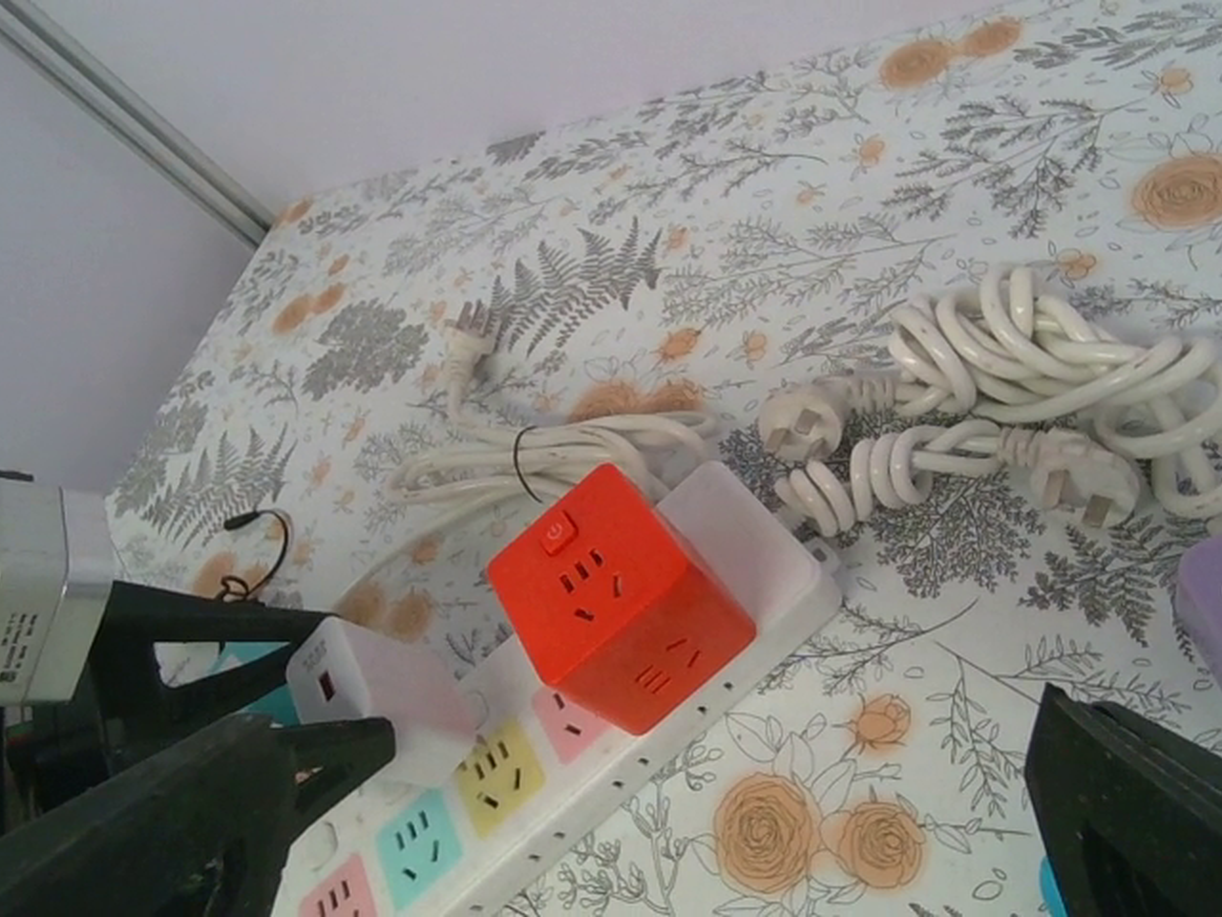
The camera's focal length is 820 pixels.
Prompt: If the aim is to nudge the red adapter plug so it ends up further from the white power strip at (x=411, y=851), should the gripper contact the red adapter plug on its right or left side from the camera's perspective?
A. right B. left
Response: B

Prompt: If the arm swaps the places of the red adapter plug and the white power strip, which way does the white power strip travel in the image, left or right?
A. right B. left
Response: A

